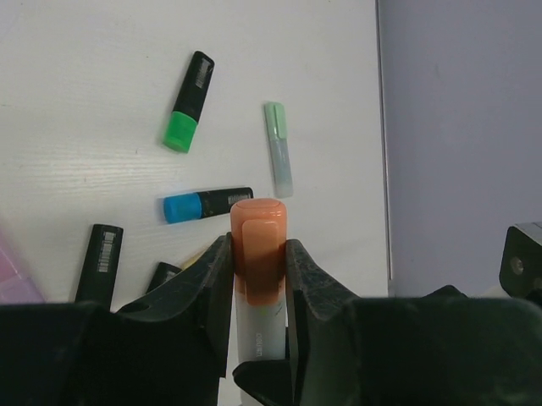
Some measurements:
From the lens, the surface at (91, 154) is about 272 mm away.
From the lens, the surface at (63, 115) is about 258 mm away.
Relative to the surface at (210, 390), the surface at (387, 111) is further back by 573 mm.
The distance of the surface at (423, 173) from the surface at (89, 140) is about 560 mm.
